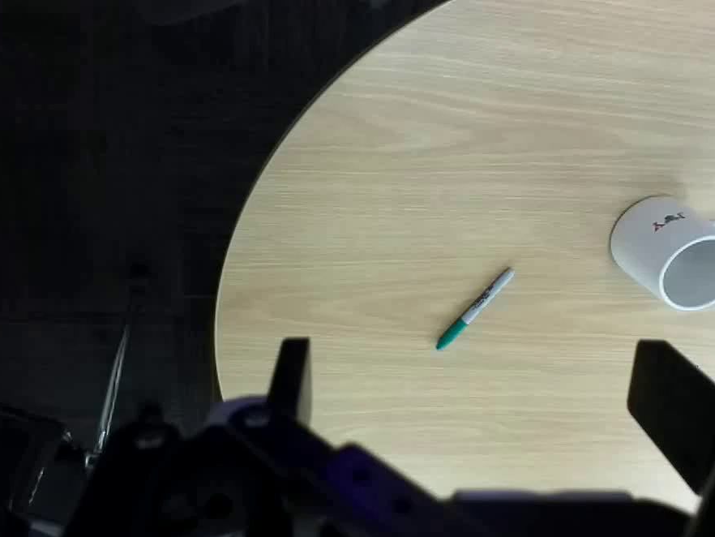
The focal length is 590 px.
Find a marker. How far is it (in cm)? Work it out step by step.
Location: (505, 277)
Edges: (436, 348), (511, 270)
Span in pixels = sqrt((511 - 436)**2 + (348 - 270)**2) = 108 px
True span ~ 13.0 cm
Distance = focal length * true span / span in pixels = 590 * 13.0 / 108 = 71.0 cm
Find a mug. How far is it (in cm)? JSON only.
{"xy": [674, 252], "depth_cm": 59.7}
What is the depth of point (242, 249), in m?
0.661
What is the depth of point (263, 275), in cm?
67.8
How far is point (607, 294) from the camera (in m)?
0.740
